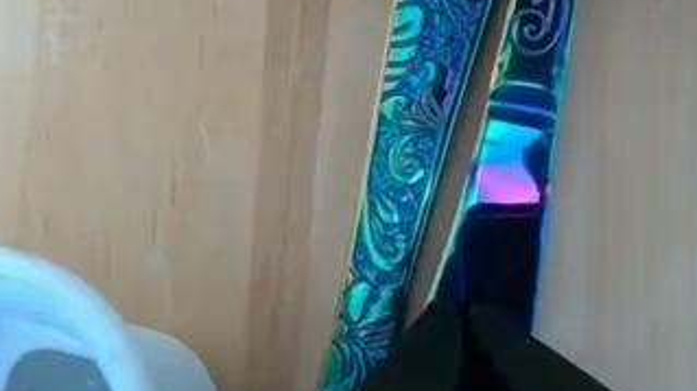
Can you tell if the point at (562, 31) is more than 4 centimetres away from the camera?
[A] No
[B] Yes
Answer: [B] Yes
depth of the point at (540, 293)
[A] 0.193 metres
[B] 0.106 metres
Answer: [B] 0.106 metres
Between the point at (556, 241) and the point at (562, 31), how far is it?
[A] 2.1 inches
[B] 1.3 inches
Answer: [B] 1.3 inches
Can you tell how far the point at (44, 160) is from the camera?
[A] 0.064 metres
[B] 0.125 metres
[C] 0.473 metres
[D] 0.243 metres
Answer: [B] 0.125 metres
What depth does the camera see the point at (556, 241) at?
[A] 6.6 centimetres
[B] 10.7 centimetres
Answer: [B] 10.7 centimetres
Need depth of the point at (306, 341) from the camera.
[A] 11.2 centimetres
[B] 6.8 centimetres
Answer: [A] 11.2 centimetres
